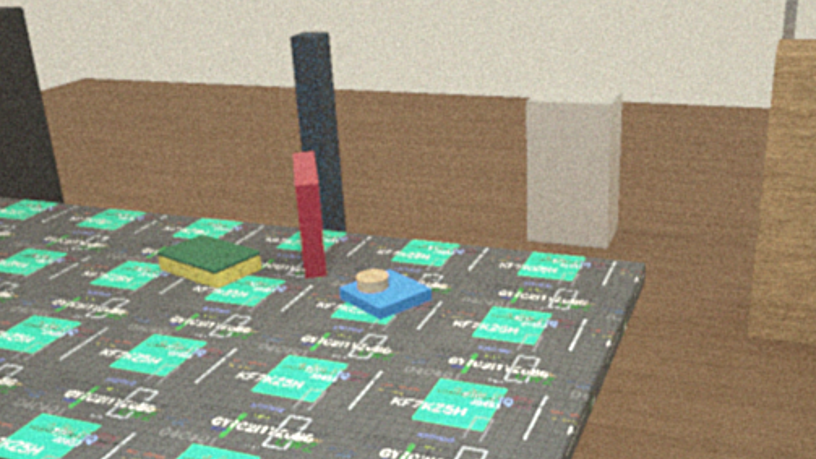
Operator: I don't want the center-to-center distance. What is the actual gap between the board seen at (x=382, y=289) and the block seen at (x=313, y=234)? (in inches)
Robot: 3 in
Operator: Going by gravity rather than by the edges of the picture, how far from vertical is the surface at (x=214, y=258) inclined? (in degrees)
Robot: 90 degrees
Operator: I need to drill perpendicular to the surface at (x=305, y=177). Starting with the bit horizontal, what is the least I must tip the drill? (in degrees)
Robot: 89 degrees
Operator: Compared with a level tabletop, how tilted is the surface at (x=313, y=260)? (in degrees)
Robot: 90 degrees
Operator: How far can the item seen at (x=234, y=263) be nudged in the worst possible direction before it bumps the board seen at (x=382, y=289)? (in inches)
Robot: 6 in
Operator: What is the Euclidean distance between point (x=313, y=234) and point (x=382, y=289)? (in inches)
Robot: 5 in
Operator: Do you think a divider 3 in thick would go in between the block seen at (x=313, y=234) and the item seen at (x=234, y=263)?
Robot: Nope
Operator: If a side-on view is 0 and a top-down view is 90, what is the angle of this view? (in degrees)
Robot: 21 degrees
